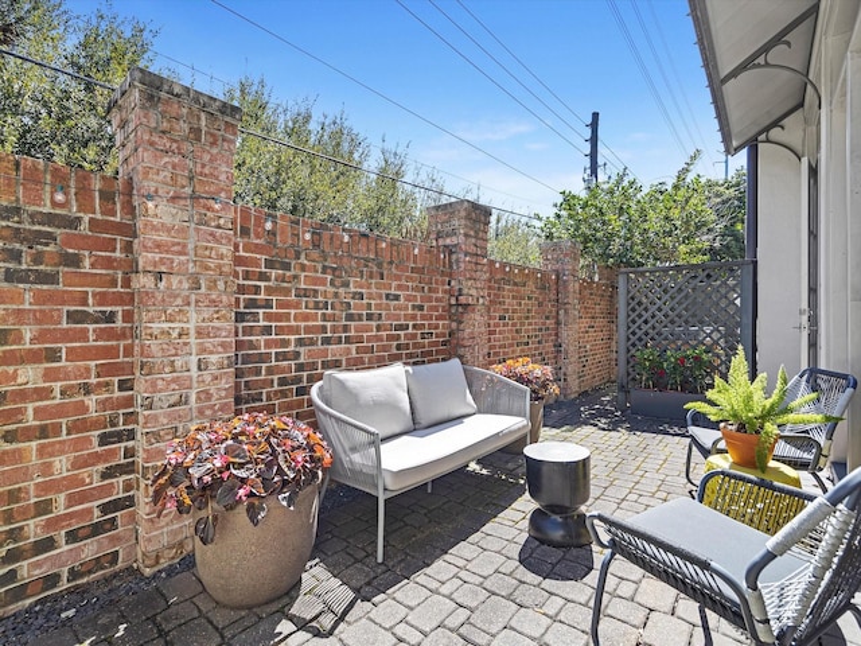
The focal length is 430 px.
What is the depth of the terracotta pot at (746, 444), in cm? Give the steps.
Opposite edges: (720, 430), (777, 439)
Physical size ~ 32.6 cm
Size in pixels = sqrt((777 - 720)**2 + (439 - 430)**2) = 58 px
Distance from the camera = focal length * physical size / size in pixels = 430 * 32.6 / 58 = 241.7 cm
